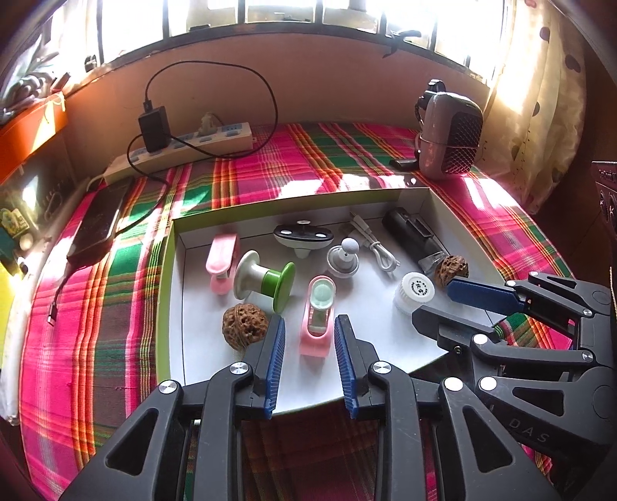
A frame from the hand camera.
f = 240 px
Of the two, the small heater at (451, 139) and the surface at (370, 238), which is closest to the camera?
the surface at (370, 238)

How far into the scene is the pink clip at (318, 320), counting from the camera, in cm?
13.3 cm

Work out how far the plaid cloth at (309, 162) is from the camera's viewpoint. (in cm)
30.0 cm

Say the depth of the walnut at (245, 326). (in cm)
12.6 cm

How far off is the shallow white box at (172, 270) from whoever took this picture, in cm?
14.8 cm

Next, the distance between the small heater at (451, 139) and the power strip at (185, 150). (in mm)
370 mm

